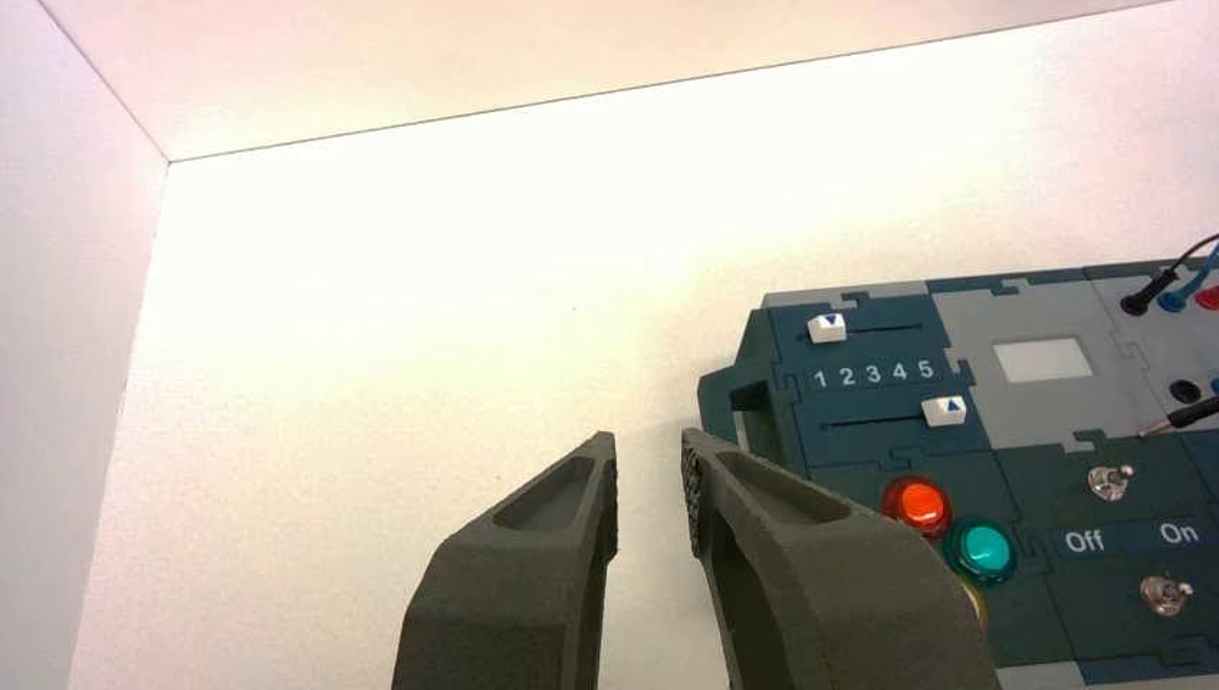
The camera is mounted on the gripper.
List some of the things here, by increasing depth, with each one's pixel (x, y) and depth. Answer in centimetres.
- black probe: [1183, 417]; 31.5 cm
- dark green control panel: [999, 419]; 33.4 cm
- black probe: [1137, 304]; 36.1 cm

